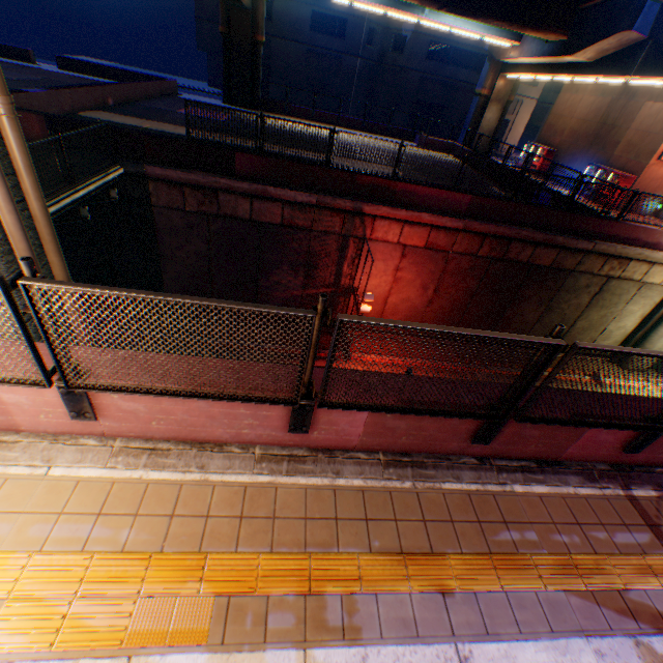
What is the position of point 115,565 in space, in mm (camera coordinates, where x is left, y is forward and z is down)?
(1965, 3016, 2125)

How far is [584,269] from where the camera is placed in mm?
15188

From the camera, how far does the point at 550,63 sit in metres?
22.1

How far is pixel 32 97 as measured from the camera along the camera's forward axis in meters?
13.2

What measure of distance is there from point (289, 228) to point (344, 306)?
14.6ft

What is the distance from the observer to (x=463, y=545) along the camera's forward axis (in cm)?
371

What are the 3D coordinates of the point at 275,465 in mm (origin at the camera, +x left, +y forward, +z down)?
(684, 4016, 1625)

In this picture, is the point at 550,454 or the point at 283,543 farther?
the point at 550,454

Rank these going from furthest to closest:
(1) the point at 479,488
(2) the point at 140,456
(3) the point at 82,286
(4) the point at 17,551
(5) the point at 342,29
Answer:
(5) the point at 342,29, (1) the point at 479,488, (2) the point at 140,456, (4) the point at 17,551, (3) the point at 82,286

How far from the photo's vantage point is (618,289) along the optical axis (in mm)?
16016

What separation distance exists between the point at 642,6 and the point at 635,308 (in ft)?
45.3

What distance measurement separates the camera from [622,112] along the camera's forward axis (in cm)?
2225

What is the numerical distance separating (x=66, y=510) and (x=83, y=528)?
29 cm

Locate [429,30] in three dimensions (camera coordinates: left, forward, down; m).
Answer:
(-10.18, 34.47, -31.29)

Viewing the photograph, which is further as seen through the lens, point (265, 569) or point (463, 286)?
point (463, 286)

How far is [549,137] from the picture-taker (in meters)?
28.5

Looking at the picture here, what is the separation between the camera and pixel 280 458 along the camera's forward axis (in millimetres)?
4086

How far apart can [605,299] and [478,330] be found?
18166 mm

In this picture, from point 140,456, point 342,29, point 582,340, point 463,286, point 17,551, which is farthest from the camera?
point 342,29

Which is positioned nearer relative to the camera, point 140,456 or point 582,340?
point 140,456

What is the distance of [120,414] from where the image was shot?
3.68 metres

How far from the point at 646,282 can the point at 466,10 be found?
56.4ft

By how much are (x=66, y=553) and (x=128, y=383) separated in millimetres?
1603
